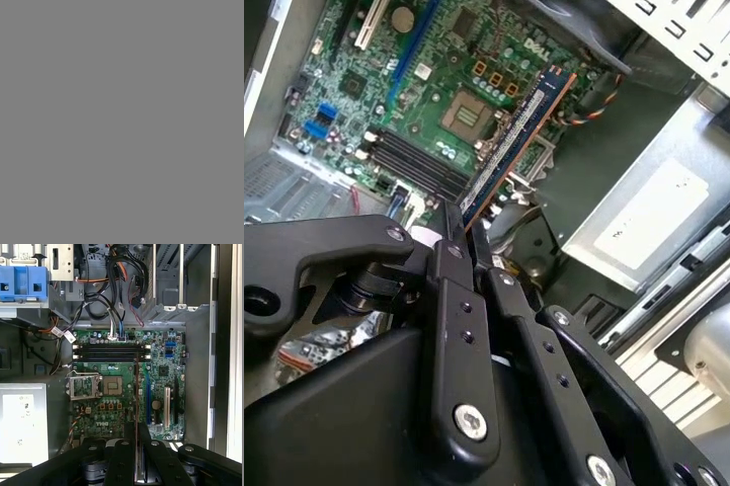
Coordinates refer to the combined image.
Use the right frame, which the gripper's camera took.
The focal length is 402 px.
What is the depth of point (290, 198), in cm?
36.8
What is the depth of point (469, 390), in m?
0.07
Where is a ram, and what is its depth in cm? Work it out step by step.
Position in the image: (516, 133)
Edge pixels: (462, 210), (563, 68)
Span in pixels = √((563 - 462)² + (210 - 68)²) = 174 px
True span ≈ 5.9 cm
Distance from the camera = focal length · true span / span in pixels = 402 · 5.9 / 174 = 13.6 cm
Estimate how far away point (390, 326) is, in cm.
10.7
